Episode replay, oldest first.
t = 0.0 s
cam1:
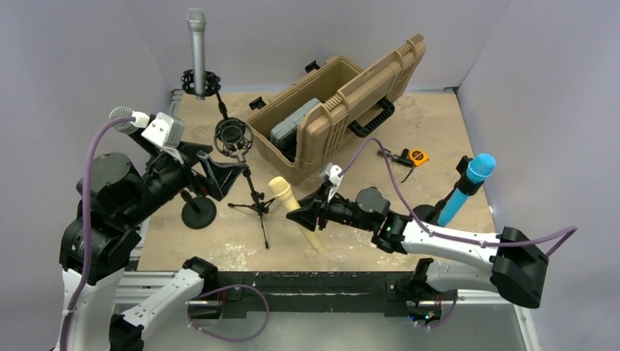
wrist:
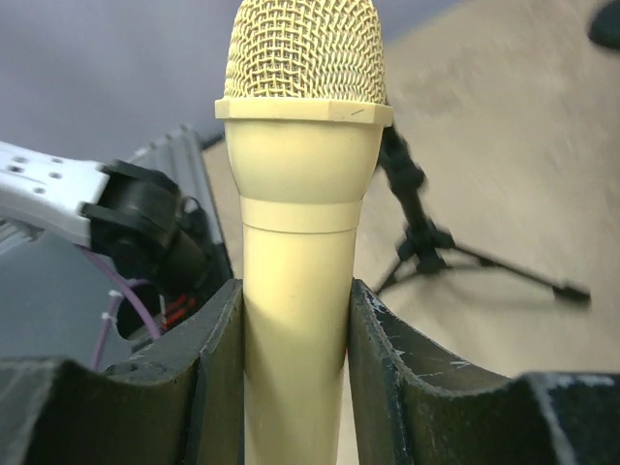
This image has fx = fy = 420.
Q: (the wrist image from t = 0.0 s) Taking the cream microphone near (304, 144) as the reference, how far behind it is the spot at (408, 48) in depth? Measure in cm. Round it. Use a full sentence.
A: The spot at (408, 48) is more remote from the camera than the cream microphone near (304, 144) by 48 cm.
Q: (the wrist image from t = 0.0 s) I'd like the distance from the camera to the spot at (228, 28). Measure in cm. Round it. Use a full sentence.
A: The distance from the camera to the spot at (228, 28) is 59 cm.
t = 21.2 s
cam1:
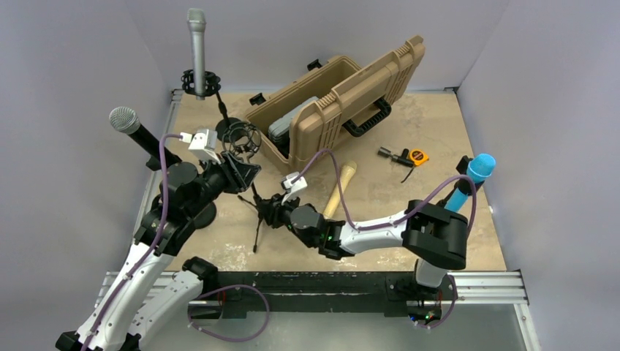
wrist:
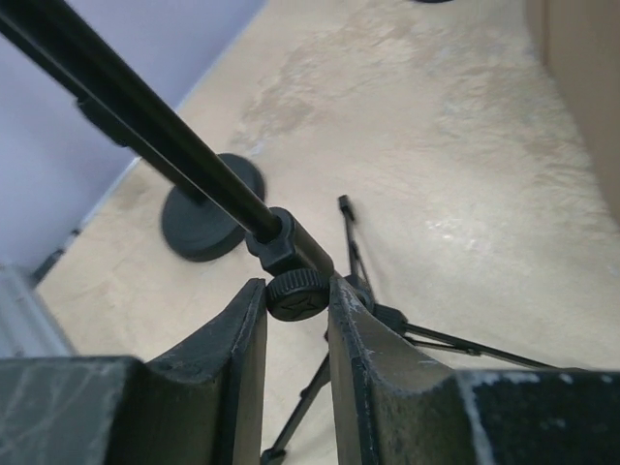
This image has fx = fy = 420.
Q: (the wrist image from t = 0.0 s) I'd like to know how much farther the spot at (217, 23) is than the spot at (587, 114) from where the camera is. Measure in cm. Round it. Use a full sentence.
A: The difference in camera distance, the spot at (217, 23) minus the spot at (587, 114), is 17 cm.
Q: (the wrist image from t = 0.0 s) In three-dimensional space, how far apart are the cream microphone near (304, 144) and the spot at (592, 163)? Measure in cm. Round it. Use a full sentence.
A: The straight-line distance between the cream microphone near (304, 144) and the spot at (592, 163) is 38 cm.
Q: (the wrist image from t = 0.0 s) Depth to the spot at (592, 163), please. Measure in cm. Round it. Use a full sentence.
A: The range from the camera to the spot at (592, 163) is 38 cm.
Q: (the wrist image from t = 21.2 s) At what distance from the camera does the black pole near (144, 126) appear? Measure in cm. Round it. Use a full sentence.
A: The distance between the camera and the black pole near (144, 126) comes out to 9 cm.
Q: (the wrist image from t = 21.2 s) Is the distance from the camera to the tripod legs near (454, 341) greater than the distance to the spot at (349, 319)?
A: Yes.
